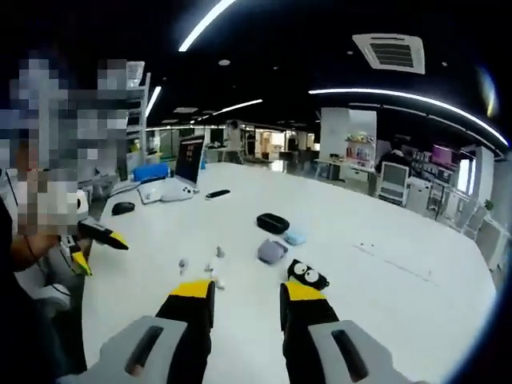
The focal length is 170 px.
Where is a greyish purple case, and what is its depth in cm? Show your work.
Position in the image: (270, 250)
Edges: (261, 244), (280, 259)
Size in pixels = √((280 − 261)² + (259 − 244)²) = 24 px
Actual size ≈ 4.8 cm
Depth = focal length × actual size / size in pixels = 170 × 4.8 / 24 = 34.0 cm
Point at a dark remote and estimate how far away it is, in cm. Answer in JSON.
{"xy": [216, 193], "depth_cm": 67.4}
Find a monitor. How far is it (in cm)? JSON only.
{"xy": [190, 160], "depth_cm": 75.6}
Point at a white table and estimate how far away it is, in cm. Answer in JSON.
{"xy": [376, 280], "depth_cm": 23.6}
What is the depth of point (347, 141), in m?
3.04
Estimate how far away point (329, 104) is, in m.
3.98
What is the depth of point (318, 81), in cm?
274.6
